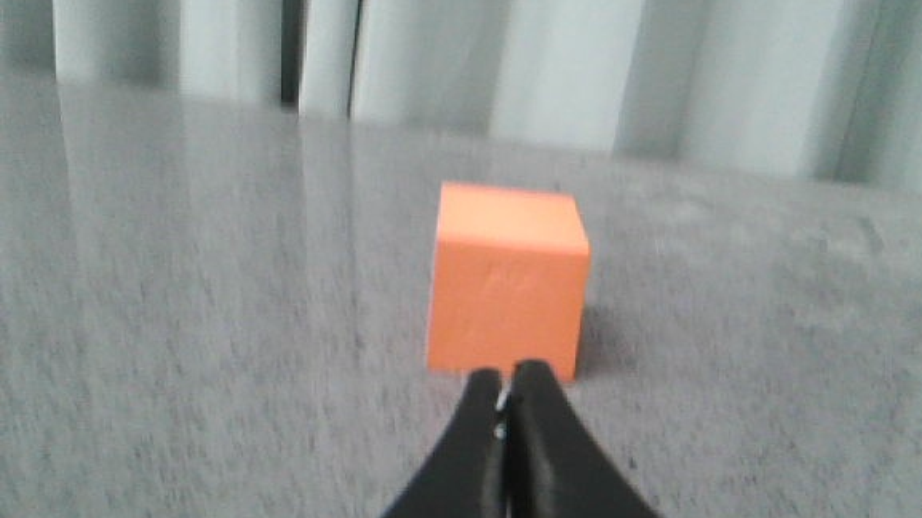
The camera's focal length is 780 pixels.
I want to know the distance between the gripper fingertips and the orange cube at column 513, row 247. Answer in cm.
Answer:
19.0 cm
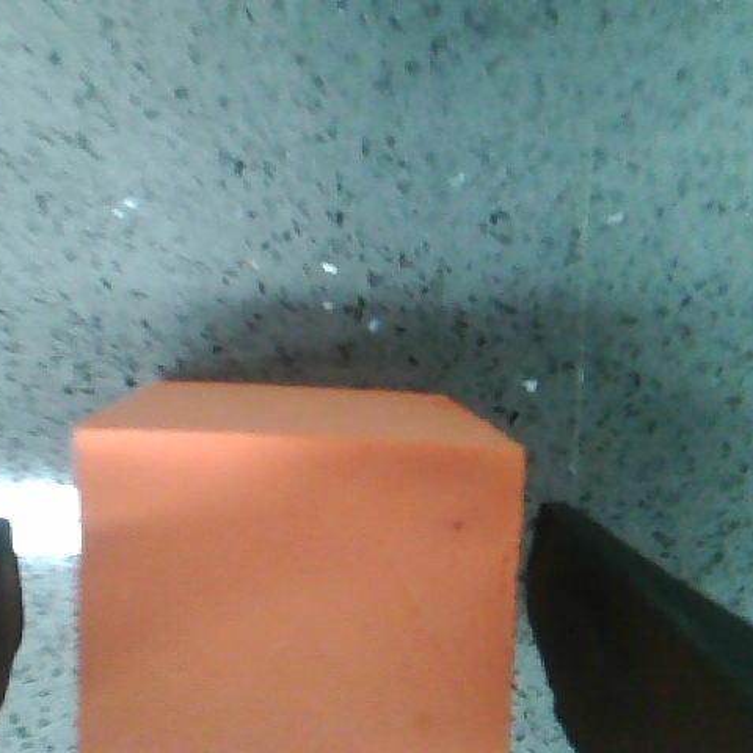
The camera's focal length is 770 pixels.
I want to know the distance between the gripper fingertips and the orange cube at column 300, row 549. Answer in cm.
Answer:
1.3 cm
